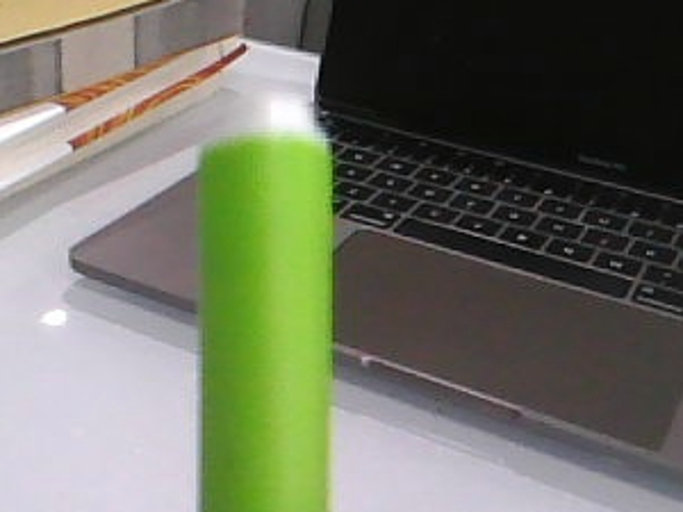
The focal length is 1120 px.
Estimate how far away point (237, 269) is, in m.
0.110
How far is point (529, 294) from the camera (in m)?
0.417
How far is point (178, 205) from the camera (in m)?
0.462
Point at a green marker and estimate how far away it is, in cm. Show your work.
Location: (265, 180)
Endpoints: (200, 495), (325, 496)
Apparent size = √((325 − 200)² + (496 − 495)²) = 125 px
Real size ≈ 1.2 cm
Distance = focal length × real size / apparent size = 1120 × 1.2 / 125 = 10.8 cm
